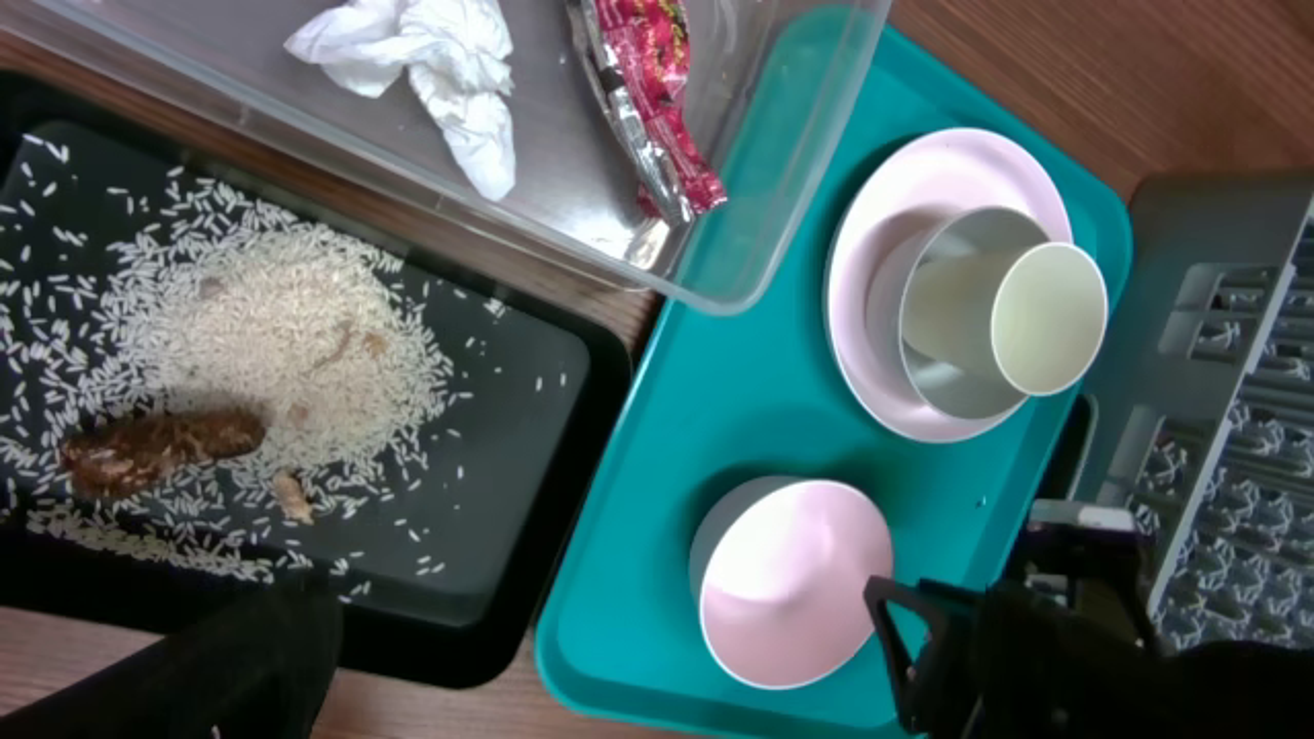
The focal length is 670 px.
Q1. Which way should a virtual pan shift the view, right or left, so that the white plate @ [959, 171] drifts toward the edge?
A1. left

Q2. If the photo were rotated a quarter turn counterclockwise, would the cup @ [1007, 306] end up nearer the bottom or top?
A2. top

Q3. If this photo were rotated a quarter turn counterclockwise, would the cup @ [1007, 306] end up below or above the tissue @ [440, 40]?
A3. above

